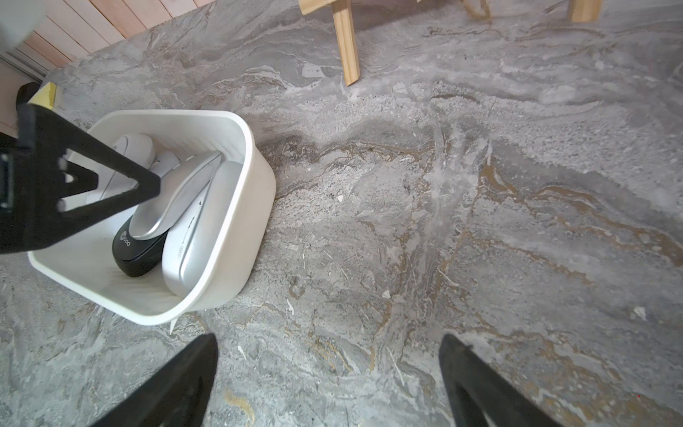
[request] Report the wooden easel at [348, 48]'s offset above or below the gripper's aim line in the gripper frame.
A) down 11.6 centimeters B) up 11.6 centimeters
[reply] B
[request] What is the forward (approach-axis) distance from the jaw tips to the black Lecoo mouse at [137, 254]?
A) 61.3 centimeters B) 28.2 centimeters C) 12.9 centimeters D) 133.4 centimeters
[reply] C
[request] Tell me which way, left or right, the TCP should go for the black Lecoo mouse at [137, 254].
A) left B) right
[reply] A
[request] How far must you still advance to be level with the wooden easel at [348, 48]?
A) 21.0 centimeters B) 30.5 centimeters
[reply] A
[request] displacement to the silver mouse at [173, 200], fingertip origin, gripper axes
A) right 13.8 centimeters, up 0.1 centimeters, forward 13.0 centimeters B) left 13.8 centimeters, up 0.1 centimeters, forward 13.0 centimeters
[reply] B
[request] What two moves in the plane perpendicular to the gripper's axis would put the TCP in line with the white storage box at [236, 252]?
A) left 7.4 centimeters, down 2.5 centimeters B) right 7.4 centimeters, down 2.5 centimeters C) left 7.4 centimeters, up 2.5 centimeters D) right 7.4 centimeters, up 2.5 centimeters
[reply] A
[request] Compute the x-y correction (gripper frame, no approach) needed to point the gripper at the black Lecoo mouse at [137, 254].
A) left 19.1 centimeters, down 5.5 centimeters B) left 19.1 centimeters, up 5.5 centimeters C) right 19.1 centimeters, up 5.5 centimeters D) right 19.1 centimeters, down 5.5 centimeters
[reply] A
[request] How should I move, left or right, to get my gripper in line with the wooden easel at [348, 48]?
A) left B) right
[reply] B
